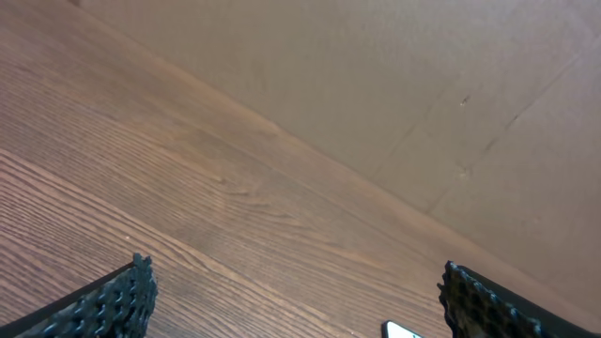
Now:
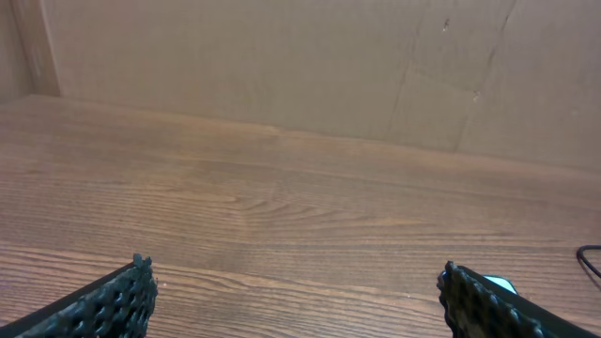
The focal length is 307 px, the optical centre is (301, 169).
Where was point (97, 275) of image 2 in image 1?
[61, 202]
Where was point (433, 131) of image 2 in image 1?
[415, 189]
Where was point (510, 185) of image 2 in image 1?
[464, 263]
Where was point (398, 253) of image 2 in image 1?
[354, 289]
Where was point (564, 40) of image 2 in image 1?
[552, 157]
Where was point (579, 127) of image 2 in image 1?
[535, 235]
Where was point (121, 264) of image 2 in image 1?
[89, 200]
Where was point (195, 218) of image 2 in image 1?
[177, 183]
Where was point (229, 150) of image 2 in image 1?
[228, 130]
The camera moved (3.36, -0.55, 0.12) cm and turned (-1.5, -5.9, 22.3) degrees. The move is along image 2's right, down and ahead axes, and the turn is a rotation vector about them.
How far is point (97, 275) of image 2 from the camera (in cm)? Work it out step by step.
In image 1: (61, 202)
Lens distortion: small
Corrected for the turn = (61, 202) rotated by (1.5, 5.9, -22.3) degrees = (135, 269)
Shift in x = 135 - 97 = 38 px
Pixels from centre = 135 - 301 = -166 px
Depth = (focal length × move right - pixels from centre × move ahead) / shift = (307 × 3.36 - (-166) × 0.12) / 38 = (1031.52 - (-19.92)) / 38 = 1051.44 / 38 = 27.7 cm
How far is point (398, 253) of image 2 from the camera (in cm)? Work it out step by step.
In image 1: (354, 289)
Lens distortion: small
Corrected for the turn = (354, 289) rotated by (1.5, 5.9, -22.3) degrees = (427, 248)
Shift in x = 427 - 398 = 29 px
Pixels from centre = 427 - 301 = 126 px
Depth = (focal length × move right - pixels from centre × move ahead) / shift = (307 × 3.36 - 126 × 0.12) / 29 = (1031.52 - 15.12) / 29 = 1016.4 / 29 = 35.0 cm
